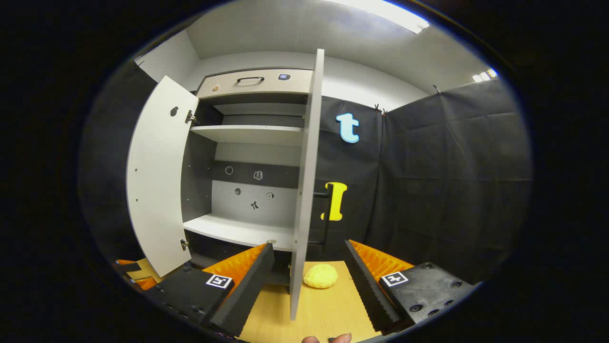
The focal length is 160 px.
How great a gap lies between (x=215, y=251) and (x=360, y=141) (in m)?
1.241

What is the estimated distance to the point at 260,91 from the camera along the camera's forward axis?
0.458 meters

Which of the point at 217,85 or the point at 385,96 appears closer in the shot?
the point at 217,85

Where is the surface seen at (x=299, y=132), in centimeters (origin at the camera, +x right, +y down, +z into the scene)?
(-2.3, -16.5, 49.6)

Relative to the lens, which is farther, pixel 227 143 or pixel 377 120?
pixel 377 120

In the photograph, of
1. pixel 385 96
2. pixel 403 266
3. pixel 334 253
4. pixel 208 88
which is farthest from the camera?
pixel 385 96

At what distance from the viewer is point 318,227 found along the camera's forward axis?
1.016 metres

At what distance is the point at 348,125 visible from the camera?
3.529 ft

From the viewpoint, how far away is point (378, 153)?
3.598 feet

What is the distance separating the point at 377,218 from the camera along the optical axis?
999 millimetres

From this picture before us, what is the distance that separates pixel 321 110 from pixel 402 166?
746 mm

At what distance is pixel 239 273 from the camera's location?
8.0cm

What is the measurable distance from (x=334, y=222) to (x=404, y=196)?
0.527 meters

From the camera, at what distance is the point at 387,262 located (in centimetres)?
8.3

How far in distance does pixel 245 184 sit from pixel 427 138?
1109mm

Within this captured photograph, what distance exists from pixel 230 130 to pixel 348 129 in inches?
33.83

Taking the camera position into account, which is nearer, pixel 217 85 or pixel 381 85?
pixel 217 85

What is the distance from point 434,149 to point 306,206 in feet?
2.951

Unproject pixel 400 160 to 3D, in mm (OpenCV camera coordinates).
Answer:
(651, -113, 904)

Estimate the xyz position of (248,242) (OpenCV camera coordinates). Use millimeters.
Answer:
(-201, 267, 459)

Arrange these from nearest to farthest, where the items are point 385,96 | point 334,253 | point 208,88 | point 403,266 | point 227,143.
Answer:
1. point 403,266
2. point 208,88
3. point 227,143
4. point 334,253
5. point 385,96

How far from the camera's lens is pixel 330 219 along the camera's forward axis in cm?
102.8

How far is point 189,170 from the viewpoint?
48.7 centimetres
